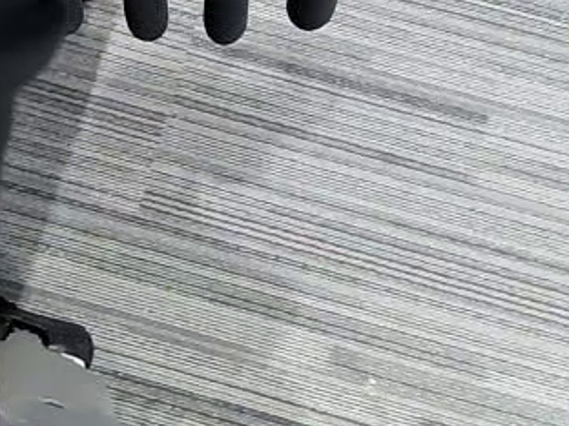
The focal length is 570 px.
distance camera to the surface at column 367, row 403 (mm) = 586
the surface at column 79, row 241 range from camera (mm) = 549
Distance (the surface at column 329, row 394, the surface at column 478, row 410) (mm) = 142
the surface at column 121, row 142 z-depth (mm) = 569
